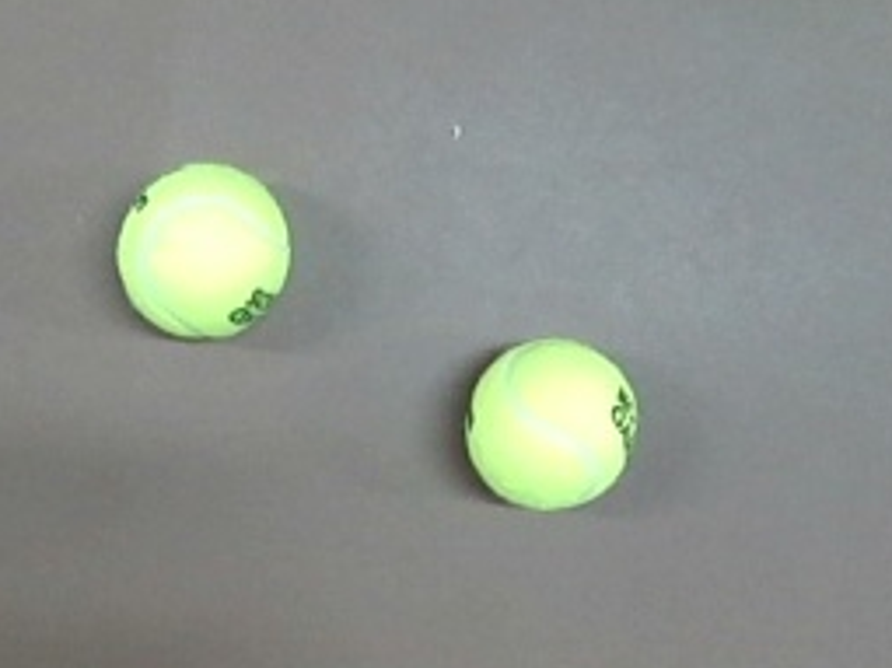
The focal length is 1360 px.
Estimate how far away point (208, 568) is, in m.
0.59
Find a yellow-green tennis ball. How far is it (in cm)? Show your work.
Location: (204, 250)
Edge pixels: (117, 251), (288, 251)
Size in the image = 288 − 117 = 171 px
Real size ≈ 6.5 cm
Distance = focal length × real size / size in the image = 1360 × 6.5 / 171 = 51.7 cm
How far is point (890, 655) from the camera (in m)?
0.60
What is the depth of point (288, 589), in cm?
59.0
